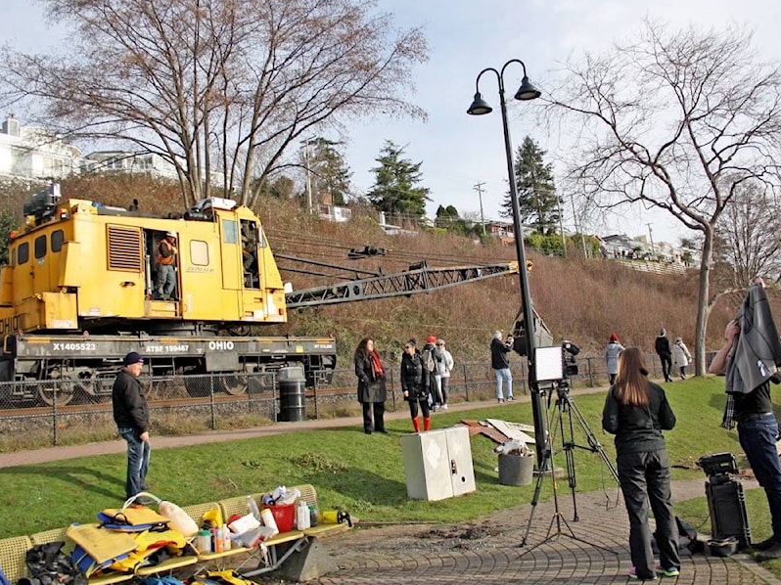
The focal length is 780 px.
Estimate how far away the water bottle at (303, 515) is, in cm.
774.6
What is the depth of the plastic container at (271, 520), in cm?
753.5
